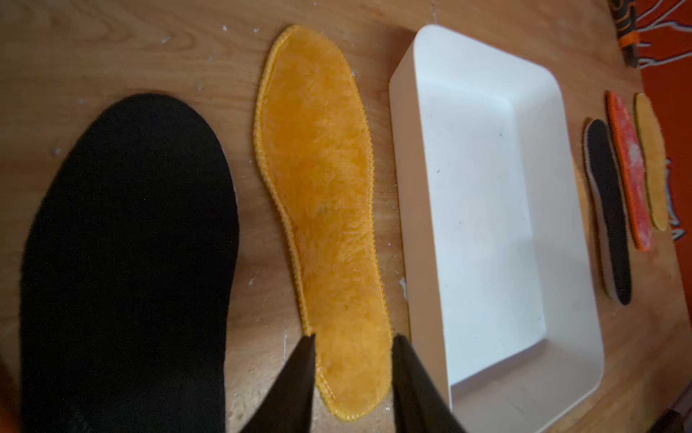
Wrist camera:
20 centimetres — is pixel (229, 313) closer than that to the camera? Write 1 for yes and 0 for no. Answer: 1
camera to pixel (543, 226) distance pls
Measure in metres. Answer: 0.250 metres
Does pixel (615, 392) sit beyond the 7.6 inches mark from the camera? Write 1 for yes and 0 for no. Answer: 1
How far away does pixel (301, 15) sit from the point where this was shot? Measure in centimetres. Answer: 16.9 centimetres
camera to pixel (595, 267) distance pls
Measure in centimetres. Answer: 32.1 centimetres
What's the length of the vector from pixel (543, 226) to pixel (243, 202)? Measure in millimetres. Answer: 285 millimetres
